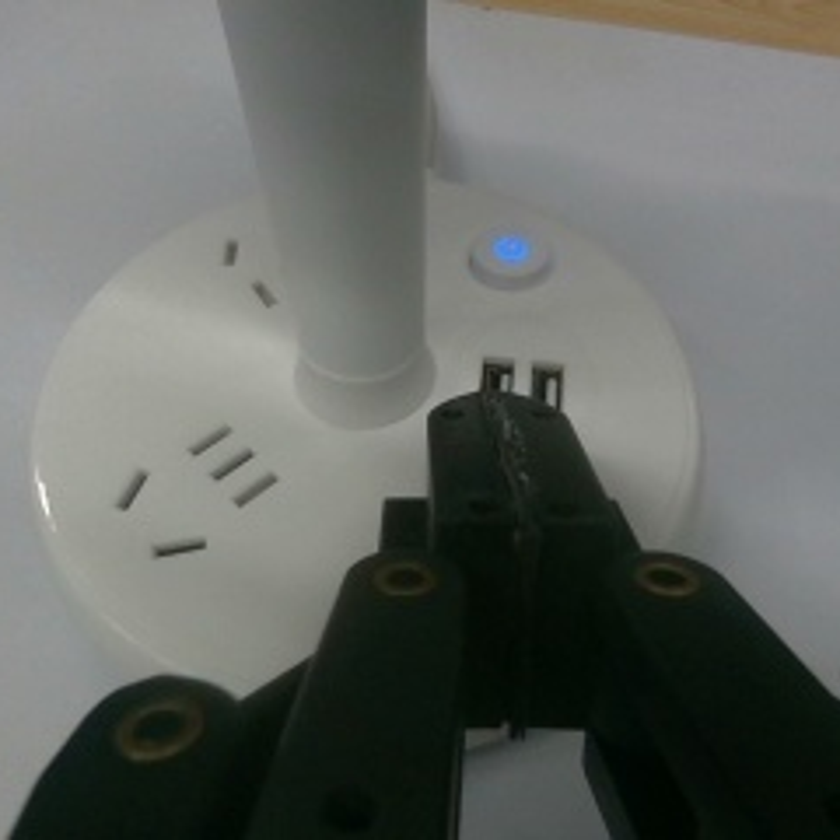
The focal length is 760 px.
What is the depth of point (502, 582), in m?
0.08
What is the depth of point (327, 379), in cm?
12.4
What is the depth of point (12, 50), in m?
0.26
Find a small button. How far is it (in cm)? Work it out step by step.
Pixel: (505, 260)
Edges: (470, 259), (551, 259)
Apparent size = 551 − 470 = 81 px
Physical size ≈ 1.6 cm
Distance from the camera = focal length × physical size / apparent size = 760 × 1.6 / 81 = 15.0 cm
